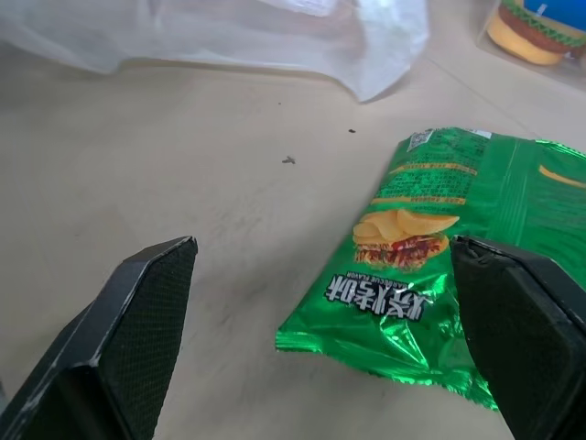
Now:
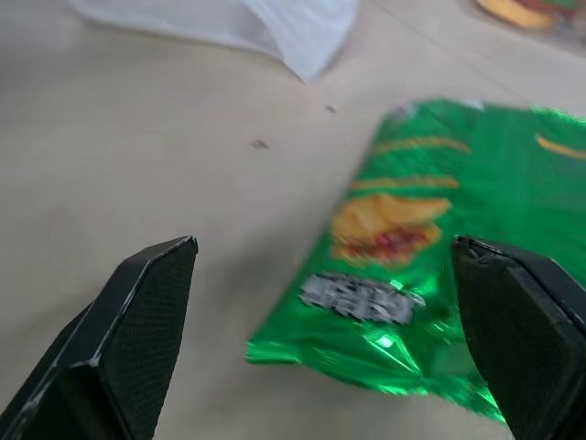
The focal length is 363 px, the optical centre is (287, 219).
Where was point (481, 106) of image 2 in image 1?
[489, 136]
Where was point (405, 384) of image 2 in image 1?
[414, 374]
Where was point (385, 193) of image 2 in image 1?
[402, 208]
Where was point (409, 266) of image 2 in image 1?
[422, 270]
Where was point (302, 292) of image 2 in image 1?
[326, 289]
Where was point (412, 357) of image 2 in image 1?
[421, 349]
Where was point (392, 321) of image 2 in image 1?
[404, 316]
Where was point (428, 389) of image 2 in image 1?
[433, 379]
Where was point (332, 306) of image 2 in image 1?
[352, 302]
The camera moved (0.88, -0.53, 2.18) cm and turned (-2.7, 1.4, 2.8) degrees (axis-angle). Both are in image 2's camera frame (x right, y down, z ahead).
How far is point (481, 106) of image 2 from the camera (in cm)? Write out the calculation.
Same point in image 1: (489, 136)
Lens distortion: small
Without the rotation = (489, 136) rotated by (2.7, -1.4, -2.8) degrees = (475, 109)
Shift in x = 475 - 481 = -6 px, too small to triangulate
Estimated depth ~ 18.7 cm
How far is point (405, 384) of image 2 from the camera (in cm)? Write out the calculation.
Same point in image 1: (414, 374)
Lens distortion: small
Without the rotation = (414, 374) rotated by (2.7, -1.4, -2.8) degrees = (409, 347)
Shift in y = 347 - 384 = -37 px
Pixels from centre = 347 - 219 = 128 px
Depth = (focal length * move down - pixels from centre * move ahead) / shift = (363 * (-0.53) - 128 * 2.18) / (-37) = (-192.39 - 279.04) / (-37) = -471.43 / (-37) = 12.7 cm
